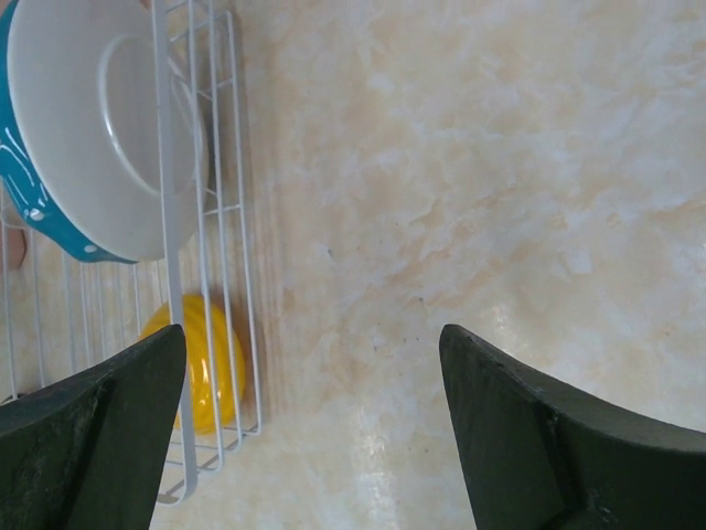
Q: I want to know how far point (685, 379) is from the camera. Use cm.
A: 27.4
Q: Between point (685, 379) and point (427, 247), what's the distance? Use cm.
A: 16.9
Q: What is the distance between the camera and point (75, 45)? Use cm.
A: 28.3
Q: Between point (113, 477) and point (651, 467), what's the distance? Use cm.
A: 9.3
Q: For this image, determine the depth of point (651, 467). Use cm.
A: 5.7
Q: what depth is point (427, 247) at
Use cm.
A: 34.5
